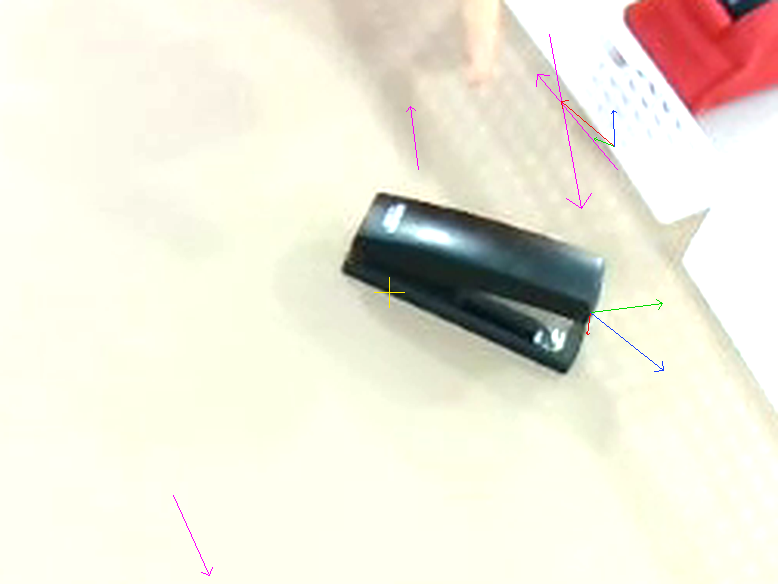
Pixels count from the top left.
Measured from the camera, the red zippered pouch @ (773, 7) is 53.8 cm away.
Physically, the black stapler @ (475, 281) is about 11.1 cm in length.
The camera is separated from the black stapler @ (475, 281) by 50.0 cm.
